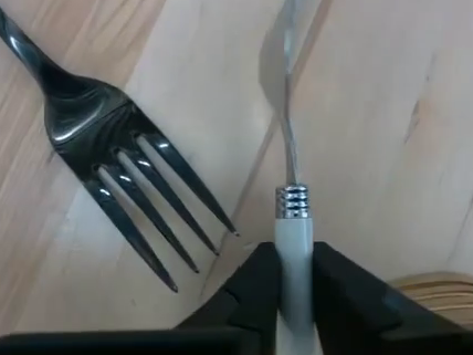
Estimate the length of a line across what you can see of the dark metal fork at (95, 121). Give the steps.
Actual size ≈ 2.2 cm
Endpoints: (58, 153), (127, 96)
Size in pixels = √((127 − 58)² + (153 − 96)²) = 89 px
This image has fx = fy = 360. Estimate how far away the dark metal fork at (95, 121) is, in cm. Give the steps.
Distance = focal length × actual size ÷ size in pixels = 360 × 2.2 ÷ 89 = 8.9 cm
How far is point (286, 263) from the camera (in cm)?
9.3
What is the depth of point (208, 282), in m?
0.095
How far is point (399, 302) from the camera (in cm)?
6.8
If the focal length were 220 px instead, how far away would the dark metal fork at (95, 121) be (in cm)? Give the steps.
Distance = focal length × actual size ÷ size in pixels = 220 × 2.2 ÷ 89 = 5.4 cm
